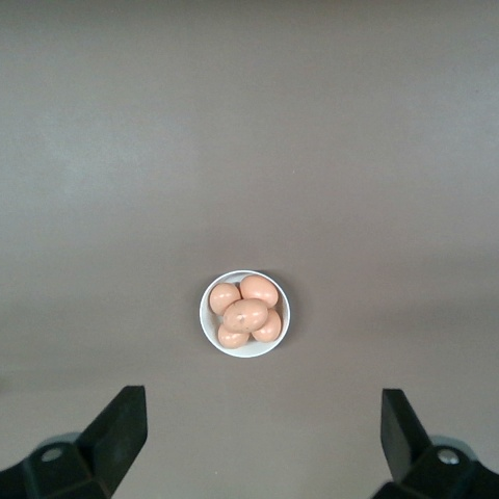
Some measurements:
Q1. how far do I still have to push forward to be even with the egg near <255, 286>
Use centimetres.
A1. About 35.3 centimetres

Q2. Quick one: is the bowl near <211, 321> leftward of the tool tip?
A2. Yes

Q3. Is the egg near <255, 286> right of the gripper or left of it?
A3. Left

Q4. Quick check: fingertips to the bowl, along the approach axis, how far (centimetres)?
A4. About 36.7 centimetres

